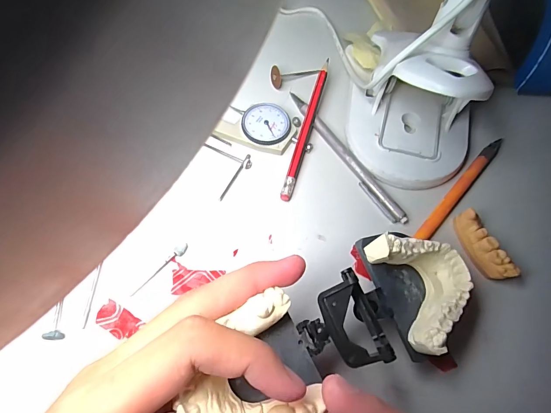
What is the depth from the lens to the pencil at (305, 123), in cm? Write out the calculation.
Opposite edges: (328, 58), (284, 200)
True size across the view ≈ 11.7 cm
Size in the image = √((328 - 284)² + (200 - 58)²) = 149 px
Focal length ≈ 340 px
Distance = focal length · true size / size in the image = 340 · 11.7 / 149 = 26.7 cm
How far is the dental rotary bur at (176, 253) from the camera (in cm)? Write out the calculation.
Opposite edges: (130, 294), (188, 246)
True size across the view ≈ 4.9 cm
Size in the image = √((188 - 130)² + (294 - 246)²) = 75 px
Distance = focal length · true size / size in the image = 340 · 4.9 / 75 = 22.2 cm
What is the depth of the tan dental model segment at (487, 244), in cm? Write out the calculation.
Opposite edges: (458, 214), (508, 278)
True size across the view ≈ 5.5 cm
Size in the image = √((508 - 458)² + (278 - 214)²) = 81 px
Distance = focal length · true size / size in the image = 340 · 5.5 / 81 = 23.1 cm
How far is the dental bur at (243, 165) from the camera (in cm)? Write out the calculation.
Opposite edges: (251, 161), (218, 199)
True size across the view ≈ 3.8 cm
Size in the image = √((251 - 218)² + (199 - 161)²) = 50 px
Distance = focal length · true size / size in the image = 340 · 3.8 / 50 = 25.8 cm
